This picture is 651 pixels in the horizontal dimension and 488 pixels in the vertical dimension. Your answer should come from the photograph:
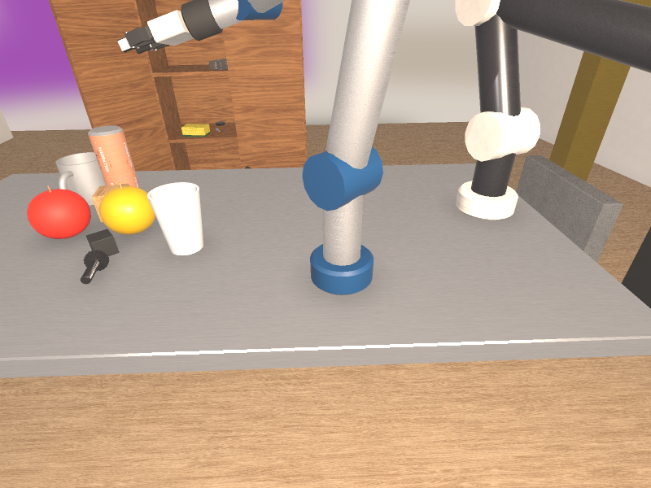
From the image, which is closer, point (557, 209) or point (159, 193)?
point (159, 193)

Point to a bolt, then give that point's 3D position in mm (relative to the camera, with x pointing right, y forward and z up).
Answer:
(93,264), at (-302, 479, -27)

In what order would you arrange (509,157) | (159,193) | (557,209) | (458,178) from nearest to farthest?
(159,193) < (509,157) < (458,178) < (557,209)

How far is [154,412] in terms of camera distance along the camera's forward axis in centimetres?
135.7

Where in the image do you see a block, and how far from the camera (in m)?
[102, 242], 0.517 m

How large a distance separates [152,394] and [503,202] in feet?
4.672

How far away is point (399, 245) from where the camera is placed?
54.7 cm

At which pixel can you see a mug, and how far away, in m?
(80, 174), 0.648 m

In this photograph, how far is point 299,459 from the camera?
120.6 centimetres

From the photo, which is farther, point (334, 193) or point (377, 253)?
point (377, 253)

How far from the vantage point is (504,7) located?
503 mm

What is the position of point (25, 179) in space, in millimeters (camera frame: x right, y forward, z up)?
(-648, 794, 140)

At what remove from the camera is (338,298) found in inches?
17.56

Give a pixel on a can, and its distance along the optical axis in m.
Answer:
(113,155), 0.623 m

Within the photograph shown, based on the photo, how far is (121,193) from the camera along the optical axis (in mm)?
547

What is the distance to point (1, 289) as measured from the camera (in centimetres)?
46.9

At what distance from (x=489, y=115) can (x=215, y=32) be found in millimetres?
459

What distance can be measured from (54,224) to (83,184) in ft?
0.495

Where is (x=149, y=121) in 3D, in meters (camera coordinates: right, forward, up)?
(-0.706, 1.470, 0.490)

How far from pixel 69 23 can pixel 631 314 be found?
1.554m

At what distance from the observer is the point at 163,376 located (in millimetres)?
1496
